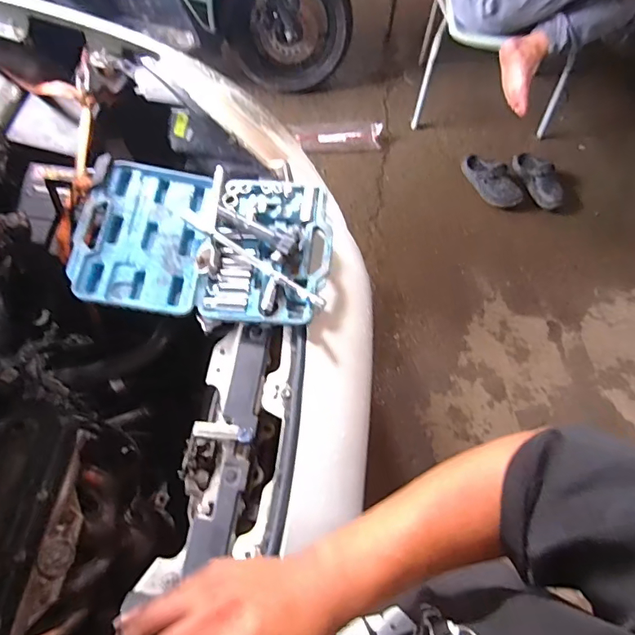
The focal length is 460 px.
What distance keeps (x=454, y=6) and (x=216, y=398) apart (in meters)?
1.635

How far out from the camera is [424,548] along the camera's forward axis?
0.330 metres

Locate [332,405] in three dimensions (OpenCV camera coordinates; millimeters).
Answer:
(22, 129, 680)

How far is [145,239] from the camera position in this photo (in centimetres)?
73.4

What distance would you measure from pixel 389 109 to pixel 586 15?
759 millimetres

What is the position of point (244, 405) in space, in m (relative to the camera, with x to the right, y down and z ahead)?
(-0.105, 0.126, 0.663)

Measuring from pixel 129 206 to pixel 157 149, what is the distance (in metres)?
0.297

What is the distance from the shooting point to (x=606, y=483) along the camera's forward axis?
27.8 cm

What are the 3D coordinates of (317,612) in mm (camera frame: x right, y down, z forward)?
(0, 189, 296)

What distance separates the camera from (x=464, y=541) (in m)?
0.333

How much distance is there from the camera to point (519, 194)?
5.606ft

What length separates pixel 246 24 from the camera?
1814mm

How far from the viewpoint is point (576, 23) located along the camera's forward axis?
1527mm

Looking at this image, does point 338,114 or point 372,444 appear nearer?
point 372,444

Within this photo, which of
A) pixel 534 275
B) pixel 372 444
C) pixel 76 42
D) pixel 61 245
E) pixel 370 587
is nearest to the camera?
pixel 370 587

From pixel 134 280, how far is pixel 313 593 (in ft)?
1.809

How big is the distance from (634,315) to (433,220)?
2.495ft

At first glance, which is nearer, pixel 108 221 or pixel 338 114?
pixel 108 221

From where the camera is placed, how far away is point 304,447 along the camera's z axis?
0.632 meters

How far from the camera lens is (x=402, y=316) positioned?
1.551 m

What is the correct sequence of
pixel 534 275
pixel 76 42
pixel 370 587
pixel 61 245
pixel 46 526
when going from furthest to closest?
pixel 534 275 → pixel 76 42 → pixel 61 245 → pixel 46 526 → pixel 370 587

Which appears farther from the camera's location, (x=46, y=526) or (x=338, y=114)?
(x=338, y=114)

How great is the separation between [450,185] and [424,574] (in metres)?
1.686
